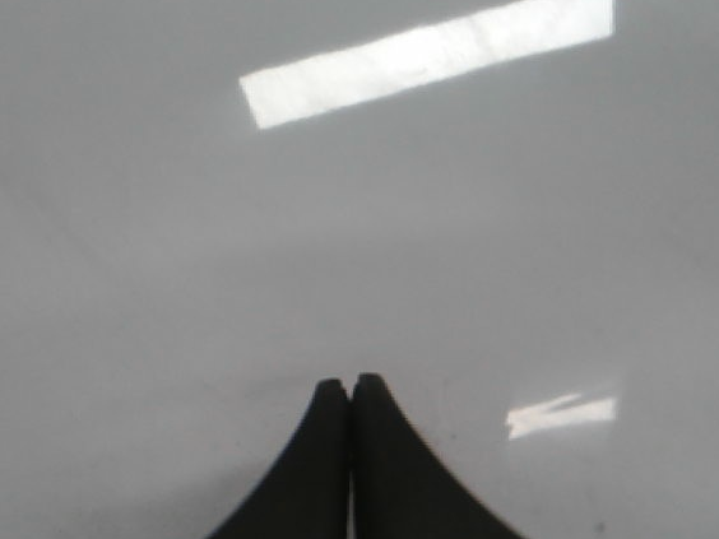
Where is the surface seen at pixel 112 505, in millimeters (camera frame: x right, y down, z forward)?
(-65, 62, 167)

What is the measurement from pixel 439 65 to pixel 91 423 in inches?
5.46

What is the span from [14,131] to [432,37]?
0.129 meters

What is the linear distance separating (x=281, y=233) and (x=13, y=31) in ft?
0.366

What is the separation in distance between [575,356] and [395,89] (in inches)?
3.43

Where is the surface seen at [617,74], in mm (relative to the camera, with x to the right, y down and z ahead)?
(70, -53, 171)

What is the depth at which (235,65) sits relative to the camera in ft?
0.607

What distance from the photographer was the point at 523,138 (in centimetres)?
17.0

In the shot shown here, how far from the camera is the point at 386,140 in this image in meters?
0.175

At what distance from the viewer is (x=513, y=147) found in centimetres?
17.0

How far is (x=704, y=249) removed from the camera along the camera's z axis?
0.158 m

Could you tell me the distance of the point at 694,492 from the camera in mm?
145

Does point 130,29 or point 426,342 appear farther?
point 130,29

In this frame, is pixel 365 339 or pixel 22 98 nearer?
pixel 365 339

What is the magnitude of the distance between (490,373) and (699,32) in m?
0.110

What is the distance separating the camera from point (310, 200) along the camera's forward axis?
0.574 ft

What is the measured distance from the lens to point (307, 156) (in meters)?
0.178

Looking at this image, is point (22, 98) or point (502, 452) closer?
point (502, 452)

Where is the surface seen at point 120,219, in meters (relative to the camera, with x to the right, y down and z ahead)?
(-0.070, -0.014, 0.181)

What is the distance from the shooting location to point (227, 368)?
0.168 m
